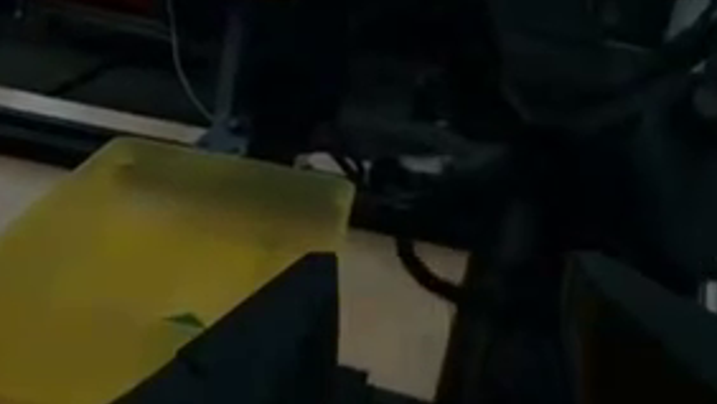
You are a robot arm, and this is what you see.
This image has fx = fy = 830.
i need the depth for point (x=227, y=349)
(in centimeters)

Around 7.8 centimeters.

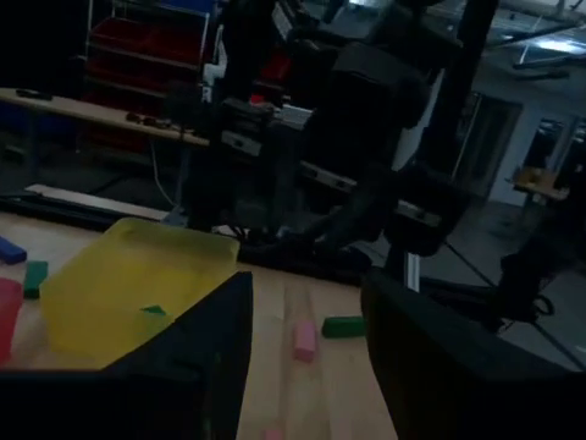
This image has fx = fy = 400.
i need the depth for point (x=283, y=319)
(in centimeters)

Around 55.9 centimeters.

